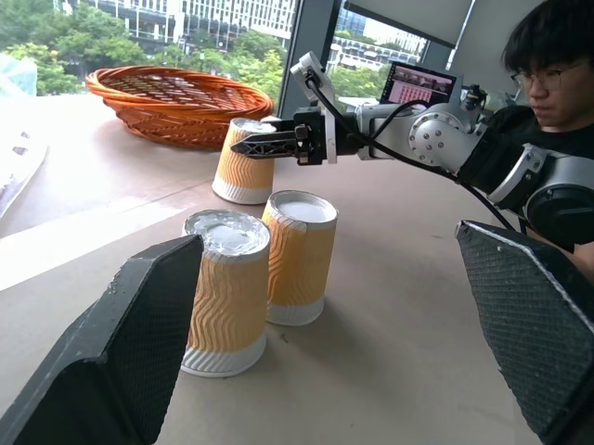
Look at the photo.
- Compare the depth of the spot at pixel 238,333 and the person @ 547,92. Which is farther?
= person @ 547,92
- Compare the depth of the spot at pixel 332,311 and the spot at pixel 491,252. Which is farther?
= spot at pixel 332,311
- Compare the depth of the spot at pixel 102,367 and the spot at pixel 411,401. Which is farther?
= spot at pixel 411,401
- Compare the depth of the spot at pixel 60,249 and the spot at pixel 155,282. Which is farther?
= spot at pixel 60,249
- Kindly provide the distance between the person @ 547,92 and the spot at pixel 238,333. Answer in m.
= 0.873
